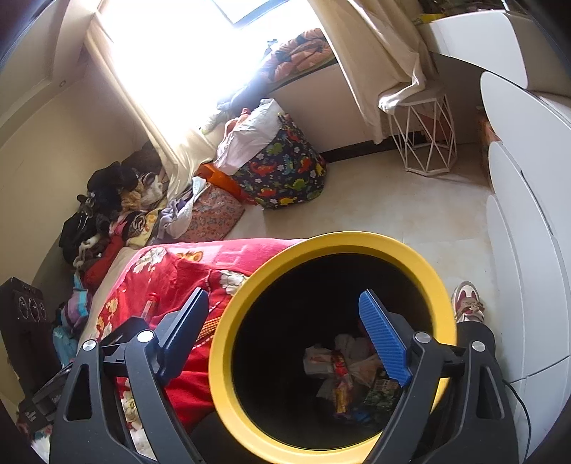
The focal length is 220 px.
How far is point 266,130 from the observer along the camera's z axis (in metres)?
1.040

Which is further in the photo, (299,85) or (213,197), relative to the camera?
(213,197)

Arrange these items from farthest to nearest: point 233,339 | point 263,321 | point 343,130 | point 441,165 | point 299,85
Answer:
point 343,130 > point 299,85 > point 441,165 > point 263,321 > point 233,339

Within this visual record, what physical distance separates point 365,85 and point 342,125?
1.285 ft

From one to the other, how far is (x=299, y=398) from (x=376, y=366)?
14.8cm

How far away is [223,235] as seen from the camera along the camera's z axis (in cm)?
154.7

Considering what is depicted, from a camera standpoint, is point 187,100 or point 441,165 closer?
point 441,165

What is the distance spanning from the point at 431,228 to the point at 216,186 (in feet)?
4.758

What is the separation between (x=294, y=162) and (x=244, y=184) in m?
0.340

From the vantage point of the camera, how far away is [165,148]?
1527 millimetres

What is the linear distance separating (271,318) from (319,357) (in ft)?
0.433

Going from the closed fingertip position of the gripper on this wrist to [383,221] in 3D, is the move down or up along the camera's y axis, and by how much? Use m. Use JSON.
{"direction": "up", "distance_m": 0.096}

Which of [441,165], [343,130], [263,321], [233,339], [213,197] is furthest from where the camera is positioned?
[213,197]

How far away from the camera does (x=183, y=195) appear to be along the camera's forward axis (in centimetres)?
149.1

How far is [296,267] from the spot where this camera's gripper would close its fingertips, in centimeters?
16.7

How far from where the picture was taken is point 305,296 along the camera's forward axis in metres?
0.320

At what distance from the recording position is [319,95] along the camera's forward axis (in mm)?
1118

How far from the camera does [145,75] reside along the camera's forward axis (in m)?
1.225

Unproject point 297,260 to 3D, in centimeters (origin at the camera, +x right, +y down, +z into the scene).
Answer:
(1.7, 3.5, 29.2)

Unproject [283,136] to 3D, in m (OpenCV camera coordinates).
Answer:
(-0.004, -0.527, 1.094)

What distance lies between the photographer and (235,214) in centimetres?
162.3

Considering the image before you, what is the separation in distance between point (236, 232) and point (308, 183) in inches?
24.47

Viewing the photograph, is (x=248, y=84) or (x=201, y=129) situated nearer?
(x=248, y=84)

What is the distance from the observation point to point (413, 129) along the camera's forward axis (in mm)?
1039

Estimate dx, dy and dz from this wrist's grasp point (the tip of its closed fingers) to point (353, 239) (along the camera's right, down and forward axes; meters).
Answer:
(0.081, -0.030, 0.125)

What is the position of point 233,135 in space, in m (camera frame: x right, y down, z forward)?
(-0.266, -0.521, 1.054)

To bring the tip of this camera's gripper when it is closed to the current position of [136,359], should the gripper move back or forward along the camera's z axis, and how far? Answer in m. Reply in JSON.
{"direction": "back", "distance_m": 0.074}
